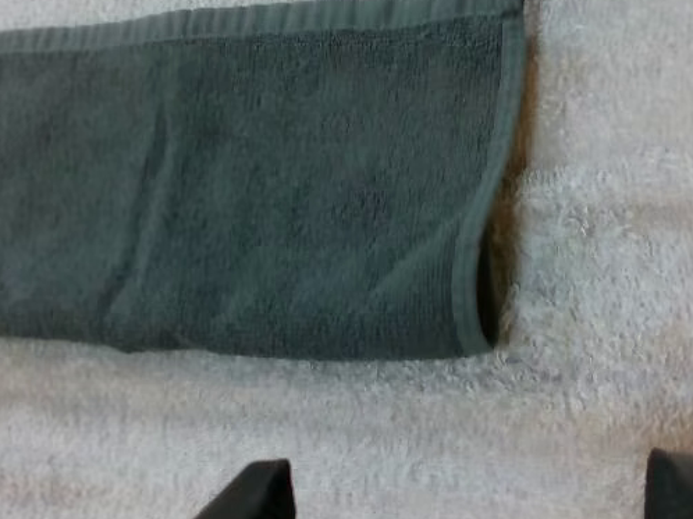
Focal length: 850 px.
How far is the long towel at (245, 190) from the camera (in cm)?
34.0
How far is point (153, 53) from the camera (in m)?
0.353
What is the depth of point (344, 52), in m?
0.315
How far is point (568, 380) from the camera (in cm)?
28.4
